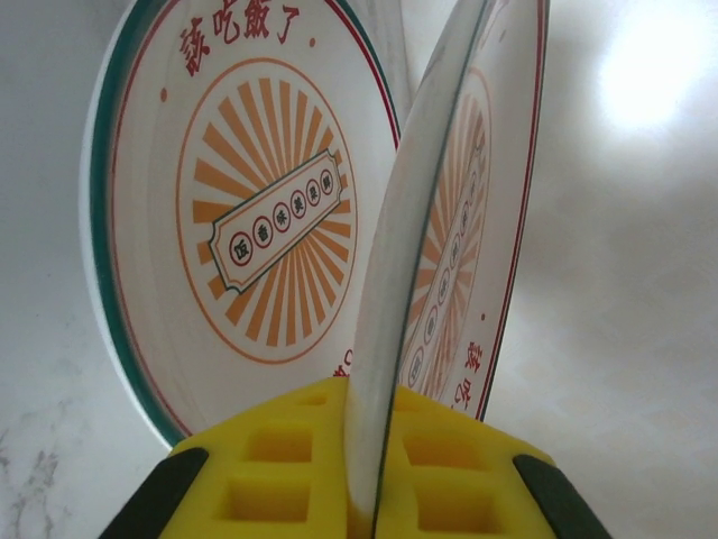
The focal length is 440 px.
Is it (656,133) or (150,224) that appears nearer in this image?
(150,224)

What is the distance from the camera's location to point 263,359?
172 mm

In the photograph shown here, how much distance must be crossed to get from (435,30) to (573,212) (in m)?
0.172

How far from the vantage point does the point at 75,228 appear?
0.398ft

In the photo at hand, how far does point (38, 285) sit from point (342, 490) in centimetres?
10.1

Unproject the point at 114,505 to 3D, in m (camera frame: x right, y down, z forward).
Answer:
(-0.074, 0.073, 0.132)

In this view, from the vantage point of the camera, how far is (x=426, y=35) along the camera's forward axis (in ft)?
1.084

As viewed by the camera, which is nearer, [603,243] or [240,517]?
[240,517]

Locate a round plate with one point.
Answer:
[449, 259]

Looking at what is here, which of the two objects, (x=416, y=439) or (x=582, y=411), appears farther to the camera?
(x=582, y=411)

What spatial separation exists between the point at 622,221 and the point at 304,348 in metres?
0.260

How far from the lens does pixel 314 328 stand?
0.207 m

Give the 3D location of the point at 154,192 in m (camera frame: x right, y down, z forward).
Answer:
(-0.058, -0.021, 0.124)

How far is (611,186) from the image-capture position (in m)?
0.315

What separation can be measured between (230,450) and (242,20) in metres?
0.141

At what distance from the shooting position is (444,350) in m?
0.167

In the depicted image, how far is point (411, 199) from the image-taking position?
0.203ft

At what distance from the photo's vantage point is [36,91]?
112 mm
